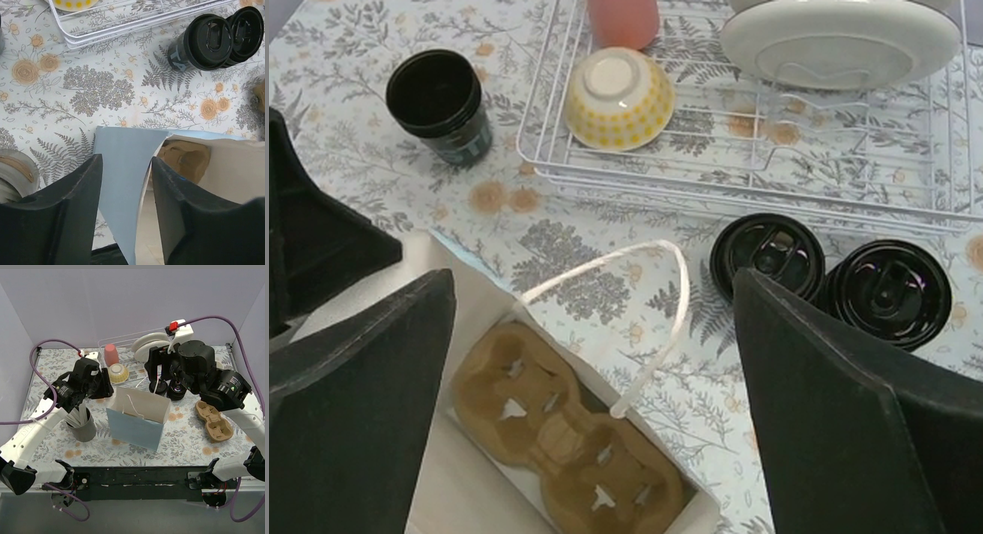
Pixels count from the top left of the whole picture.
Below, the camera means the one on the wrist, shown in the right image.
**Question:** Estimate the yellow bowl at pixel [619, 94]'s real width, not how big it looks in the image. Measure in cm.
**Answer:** 11.2 centimeters.

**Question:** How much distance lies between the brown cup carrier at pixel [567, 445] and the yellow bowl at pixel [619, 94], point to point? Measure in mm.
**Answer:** 325 millimeters.

